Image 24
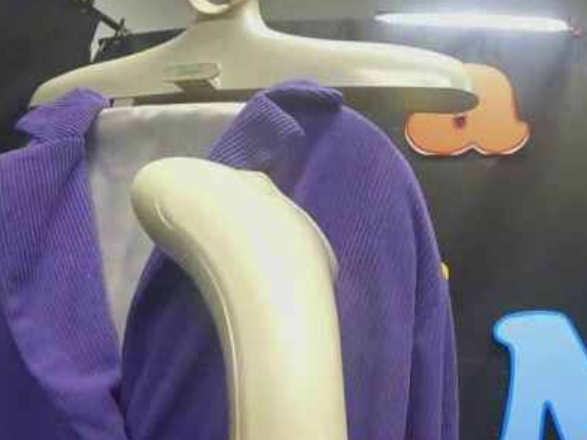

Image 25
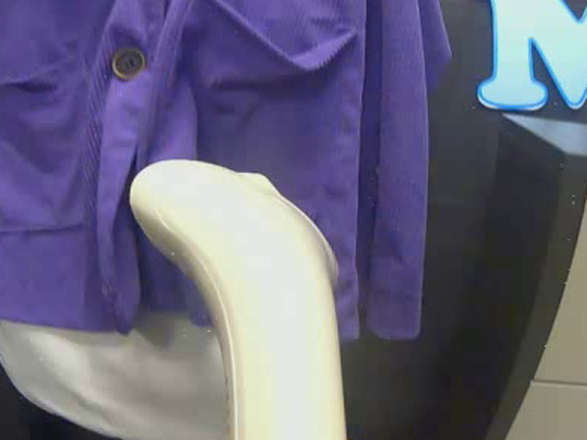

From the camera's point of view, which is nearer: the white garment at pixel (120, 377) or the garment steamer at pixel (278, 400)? The garment steamer
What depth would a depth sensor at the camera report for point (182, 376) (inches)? 13.5 inches
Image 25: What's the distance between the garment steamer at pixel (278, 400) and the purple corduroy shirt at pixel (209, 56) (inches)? 9.6 inches
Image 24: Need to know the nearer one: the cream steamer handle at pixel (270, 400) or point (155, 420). The cream steamer handle at pixel (270, 400)
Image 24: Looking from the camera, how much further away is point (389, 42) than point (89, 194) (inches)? 28.1 inches
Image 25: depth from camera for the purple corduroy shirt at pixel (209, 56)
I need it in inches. 11.3 inches
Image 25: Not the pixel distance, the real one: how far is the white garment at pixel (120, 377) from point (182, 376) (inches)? 2.3 inches
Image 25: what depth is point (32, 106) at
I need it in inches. 13.5 inches
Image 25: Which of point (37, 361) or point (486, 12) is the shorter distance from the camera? Point (37, 361)
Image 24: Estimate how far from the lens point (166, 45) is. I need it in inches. 15.6 inches
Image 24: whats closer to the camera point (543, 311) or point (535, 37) Point (543, 311)
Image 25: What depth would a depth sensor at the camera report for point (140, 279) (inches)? 12.1 inches
